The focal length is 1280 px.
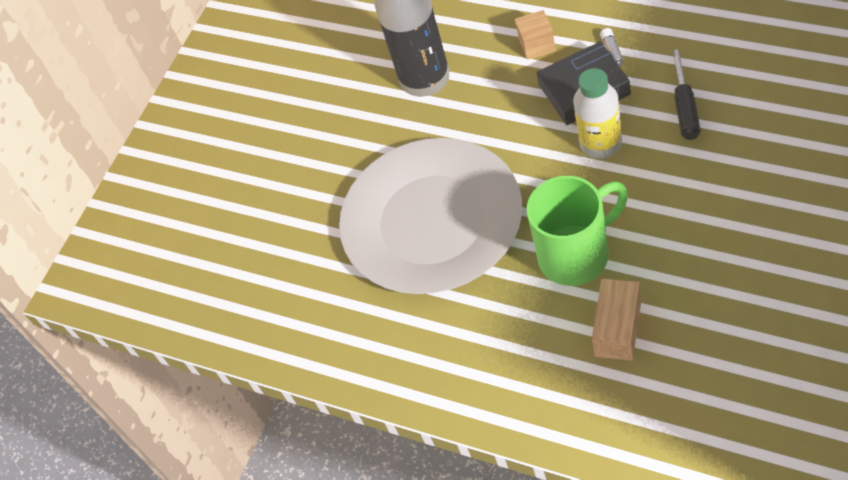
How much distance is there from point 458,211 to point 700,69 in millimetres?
326

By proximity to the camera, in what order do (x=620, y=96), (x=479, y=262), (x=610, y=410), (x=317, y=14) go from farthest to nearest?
1. (x=317, y=14)
2. (x=620, y=96)
3. (x=479, y=262)
4. (x=610, y=410)

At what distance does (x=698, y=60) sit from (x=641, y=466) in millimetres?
501

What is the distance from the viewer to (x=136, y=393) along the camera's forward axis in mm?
1726

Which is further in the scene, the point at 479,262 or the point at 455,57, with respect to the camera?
the point at 455,57

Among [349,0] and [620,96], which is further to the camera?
[349,0]

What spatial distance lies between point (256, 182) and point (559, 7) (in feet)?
1.391

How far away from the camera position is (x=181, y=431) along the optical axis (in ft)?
6.112

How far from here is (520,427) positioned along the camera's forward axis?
127.1cm

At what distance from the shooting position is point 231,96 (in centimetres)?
157.9

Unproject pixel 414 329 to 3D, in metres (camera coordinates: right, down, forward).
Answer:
(-0.010, 0.095, 1.353)

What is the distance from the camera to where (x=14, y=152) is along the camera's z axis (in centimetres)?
138.8

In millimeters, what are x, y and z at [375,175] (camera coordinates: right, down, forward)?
(-55, -73, 1455)

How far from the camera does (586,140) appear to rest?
140.5 cm

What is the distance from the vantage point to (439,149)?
1.457 metres

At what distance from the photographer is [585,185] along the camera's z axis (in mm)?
1301

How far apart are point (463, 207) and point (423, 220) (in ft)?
0.153
